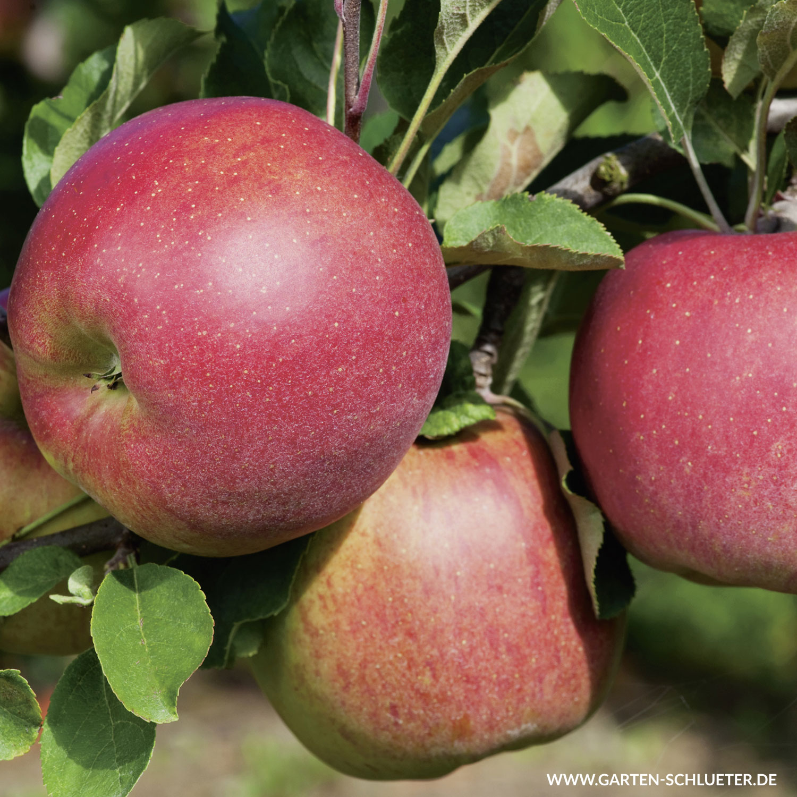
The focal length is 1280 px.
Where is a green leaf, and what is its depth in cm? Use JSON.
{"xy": [593, 536], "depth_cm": 25.7}
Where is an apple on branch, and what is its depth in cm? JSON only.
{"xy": [229, 323], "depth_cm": 20.5}
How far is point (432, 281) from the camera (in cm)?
22.2
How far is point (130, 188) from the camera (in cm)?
21.3
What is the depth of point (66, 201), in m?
0.218
